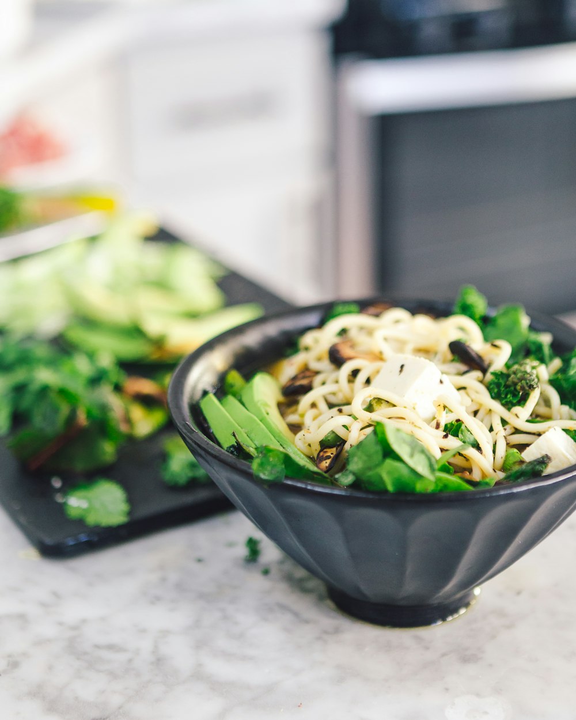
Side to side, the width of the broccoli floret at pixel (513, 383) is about 2.5 centimeters.
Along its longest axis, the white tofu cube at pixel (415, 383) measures 3.9 centimeters.
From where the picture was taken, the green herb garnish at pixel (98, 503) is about 69.6 centimeters away.
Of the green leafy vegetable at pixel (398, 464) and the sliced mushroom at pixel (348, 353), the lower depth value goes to the green leafy vegetable.
